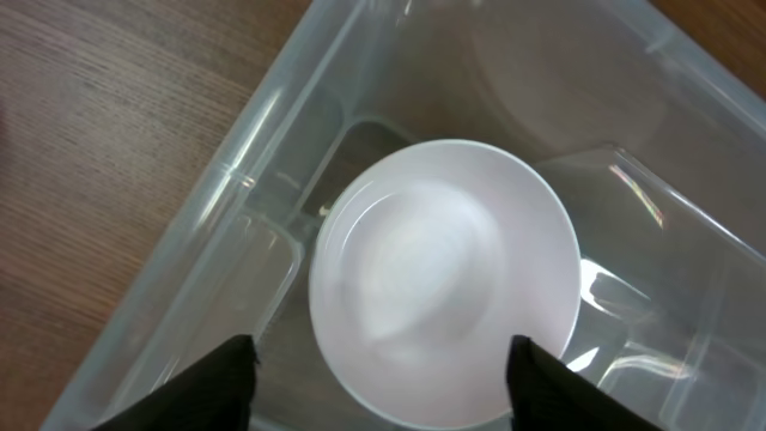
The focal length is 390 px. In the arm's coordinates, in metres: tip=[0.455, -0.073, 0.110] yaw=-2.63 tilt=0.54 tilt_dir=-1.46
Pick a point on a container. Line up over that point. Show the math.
Container: at (552, 78)
Where the gripper would land: (338, 295)
Error right in the picture ≈ 0.062 m
Error up in the picture ≈ 0.081 m
Picture right, in the arm's axes = (cos(yaw), sin(yaw)) = (cos(-2.63), sin(-2.63)) = (-0.872, -0.490)
Picture up, in the arm's axes = (-sin(yaw), cos(yaw)) = (0.490, -0.872)
Move = error right · picture right + error up · picture up = 0.062 · (-0.872, -0.490) + 0.081 · (0.490, -0.872) = (-0.014, -0.101) m
Goal = tip + move = (0.455, -0.073) + (-0.014, -0.101) = (0.441, -0.174) m
Length of the move = √((-0.014)² + (-0.101)²) = 0.102 m
Lined up already (within 0.02 m)? 0.102 ≥ 0.02, so no
